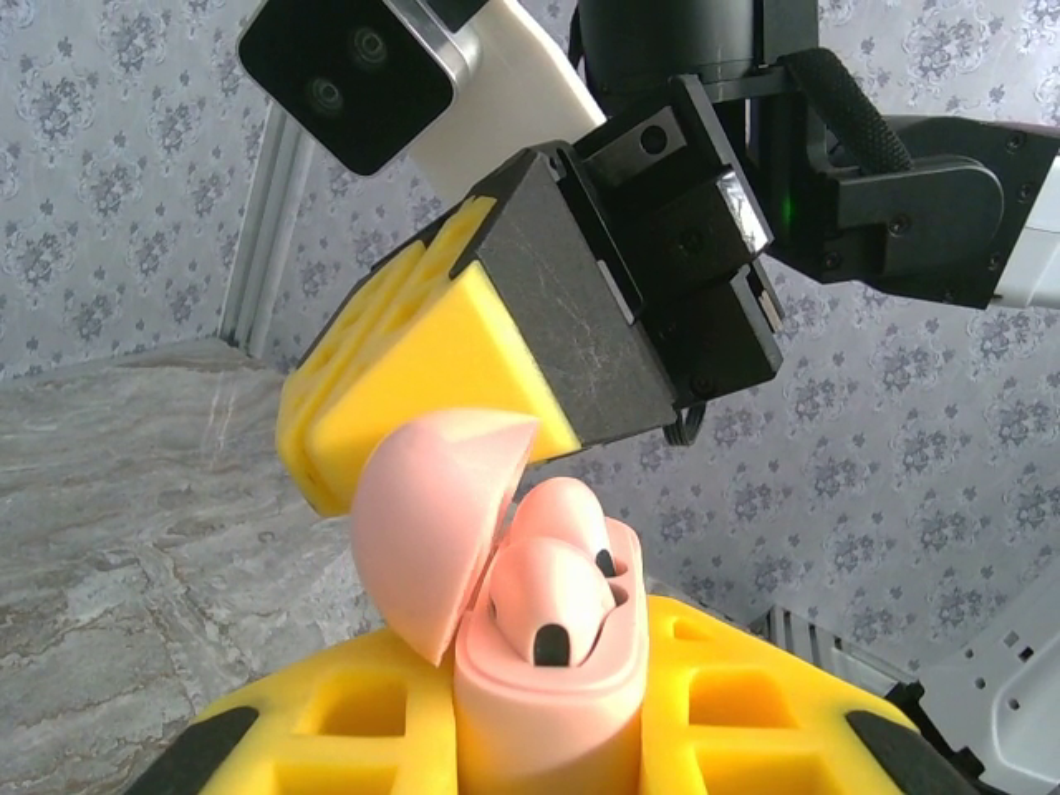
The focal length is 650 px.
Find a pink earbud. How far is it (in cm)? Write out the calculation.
Position in the image: (550, 595)
Opposite edges: (491, 573), (598, 629)
Size in pixels = sqrt((598 - 491)**2 + (629 - 573)**2) = 121 px
Physical size ~ 1.2 cm
Distance from the camera = focal length * physical size / size in pixels = 650 * 1.2 / 121 = 6.4 cm
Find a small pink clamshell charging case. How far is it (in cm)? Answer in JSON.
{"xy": [539, 729], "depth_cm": 5.9}
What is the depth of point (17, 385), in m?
0.56
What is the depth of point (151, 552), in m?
0.45
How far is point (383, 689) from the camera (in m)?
0.07
